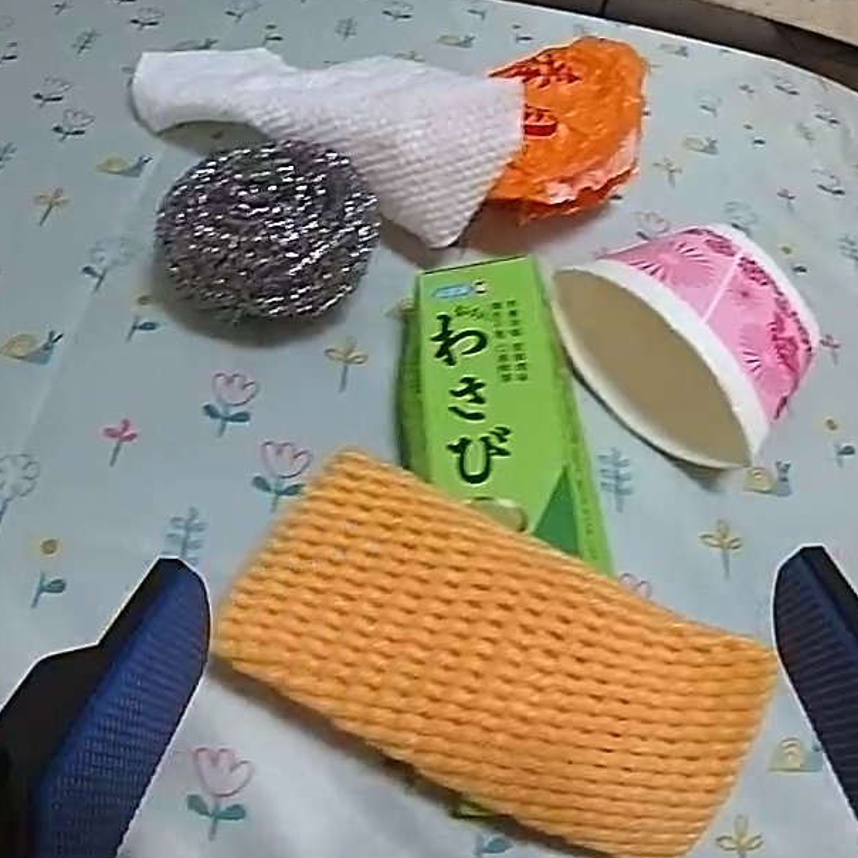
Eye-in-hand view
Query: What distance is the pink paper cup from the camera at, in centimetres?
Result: 26.3 cm
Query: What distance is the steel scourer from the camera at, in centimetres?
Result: 26.0 cm
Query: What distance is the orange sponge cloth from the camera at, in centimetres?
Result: 19.3 cm
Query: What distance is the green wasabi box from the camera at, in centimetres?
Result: 25.2 cm
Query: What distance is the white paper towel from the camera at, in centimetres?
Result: 30.4 cm
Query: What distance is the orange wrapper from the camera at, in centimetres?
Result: 35.0 cm
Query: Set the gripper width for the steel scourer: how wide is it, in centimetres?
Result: 7.3 cm
